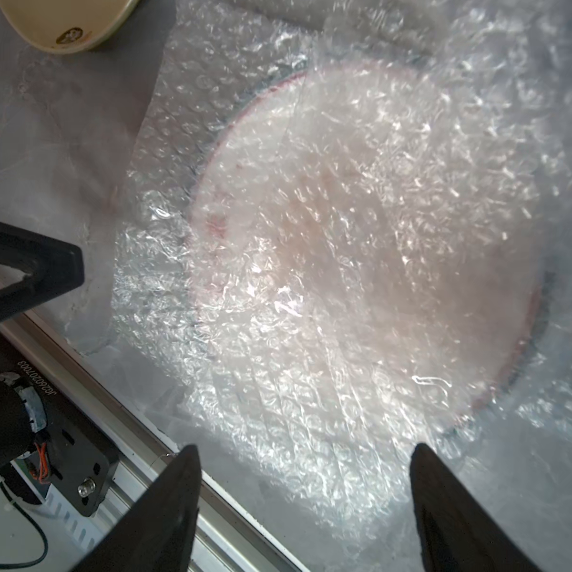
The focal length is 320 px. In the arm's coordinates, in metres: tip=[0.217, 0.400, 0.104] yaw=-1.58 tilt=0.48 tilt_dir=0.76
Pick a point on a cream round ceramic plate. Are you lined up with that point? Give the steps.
Cream round ceramic plate: at (65, 26)
Going straight down, the gripper lands at: (359, 365)
Gap right in the picture: about -0.205 m
Gap up in the picture: about 0.192 m
Picture right, in the arm's axes = (cos(yaw), sin(yaw)) = (cos(-1.58), sin(-1.58)) = (-0.009, -1.000)
Picture up, in the arm's axes = (-sin(yaw), cos(yaw)) = (1.000, -0.009)
Move = gap right * picture right + gap up * picture up = -0.205 * (-0.009, -1.000) + 0.192 * (1.000, -0.009) = (0.194, 0.203) m
Goal = tip + move = (0.217, 0.400) + (0.194, 0.203) = (0.411, 0.603) m
Distance to move = sqrt(0.194^2 + 0.203^2) = 0.281 m
Lined up (within 0.02 m)? 0.281 >= 0.02, so no
